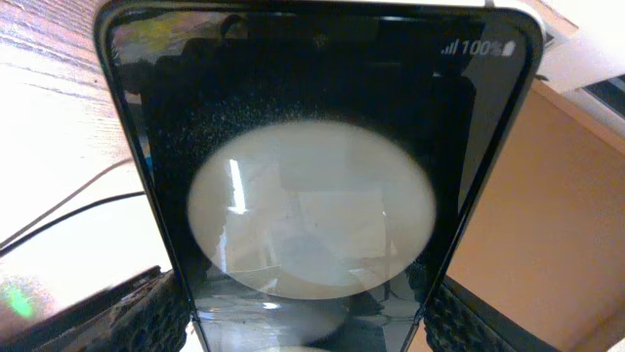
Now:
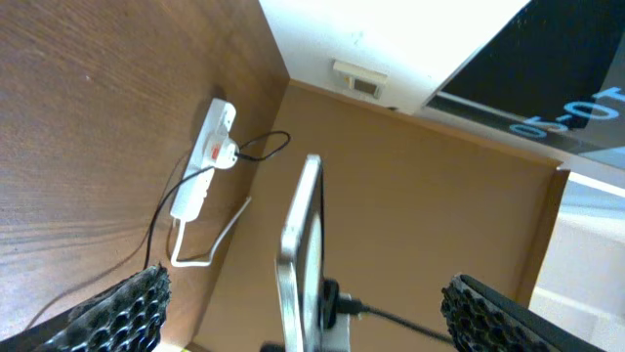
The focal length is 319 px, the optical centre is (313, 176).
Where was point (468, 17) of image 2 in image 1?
out of view
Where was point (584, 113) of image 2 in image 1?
out of view
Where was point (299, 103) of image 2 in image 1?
hidden
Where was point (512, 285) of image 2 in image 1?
[586, 327]
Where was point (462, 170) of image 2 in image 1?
[591, 181]
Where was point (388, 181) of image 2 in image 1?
hidden
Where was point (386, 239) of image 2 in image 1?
hidden
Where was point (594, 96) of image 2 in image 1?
out of view
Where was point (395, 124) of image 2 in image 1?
[532, 97]
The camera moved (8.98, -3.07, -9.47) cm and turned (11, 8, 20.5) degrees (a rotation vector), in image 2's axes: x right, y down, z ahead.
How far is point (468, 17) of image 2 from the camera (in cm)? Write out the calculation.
In image 1: out of view, so can't triangulate
Estimated depth ≈ 40.1 cm
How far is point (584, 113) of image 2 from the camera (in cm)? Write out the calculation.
In image 1: out of view, so can't triangulate
Estimated depth ≈ 64.9 cm
